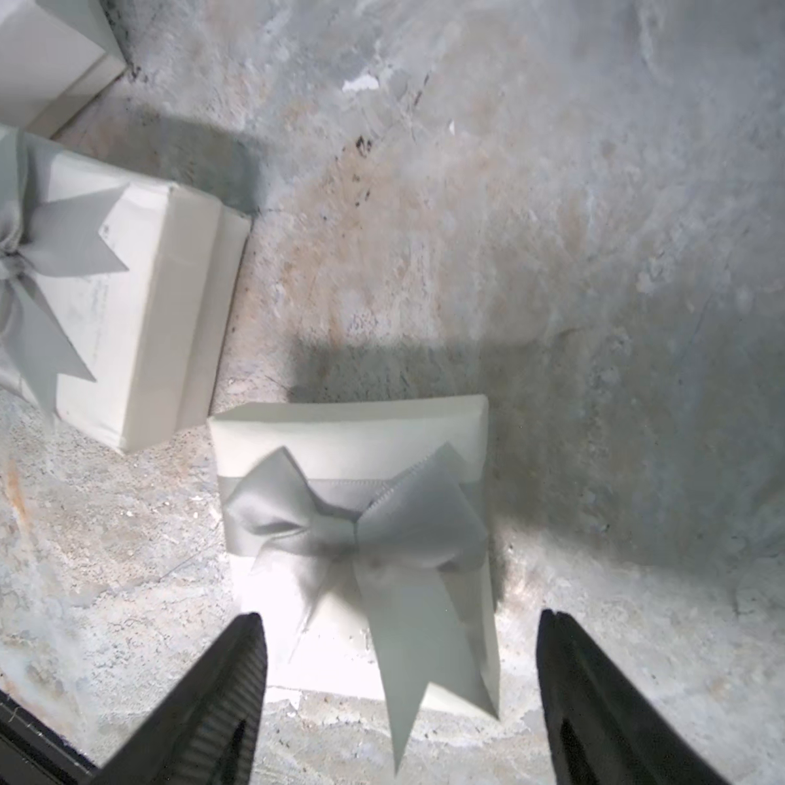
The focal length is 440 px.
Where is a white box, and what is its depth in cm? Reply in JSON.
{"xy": [142, 320], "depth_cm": 12.2}
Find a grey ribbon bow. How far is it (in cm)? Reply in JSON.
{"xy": [12, 341], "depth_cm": 13.0}
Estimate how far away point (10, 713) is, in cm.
20.8
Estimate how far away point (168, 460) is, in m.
0.17
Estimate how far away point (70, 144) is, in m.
0.17
